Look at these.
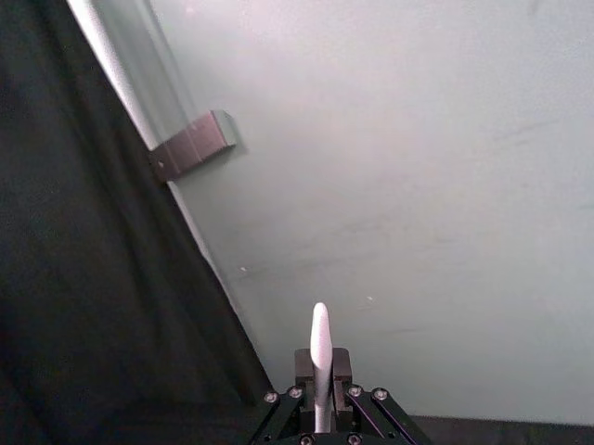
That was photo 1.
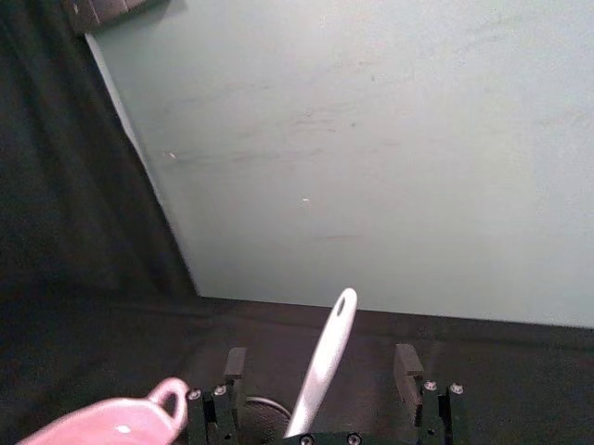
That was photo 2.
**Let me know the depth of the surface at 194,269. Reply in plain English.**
Depth: 39.9 inches.

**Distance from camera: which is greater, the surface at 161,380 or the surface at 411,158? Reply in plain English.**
That would be the surface at 411,158.

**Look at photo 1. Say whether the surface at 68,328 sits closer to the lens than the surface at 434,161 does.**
nope

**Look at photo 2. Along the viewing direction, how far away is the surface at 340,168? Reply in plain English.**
27.8 inches from the camera.

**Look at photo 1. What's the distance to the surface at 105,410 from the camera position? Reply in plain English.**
I'd estimate 34.2 inches.

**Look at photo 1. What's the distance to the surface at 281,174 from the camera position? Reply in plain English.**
It's roughly 32.1 inches from the lens.

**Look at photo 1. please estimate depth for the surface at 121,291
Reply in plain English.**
I'd say 35.8 inches.

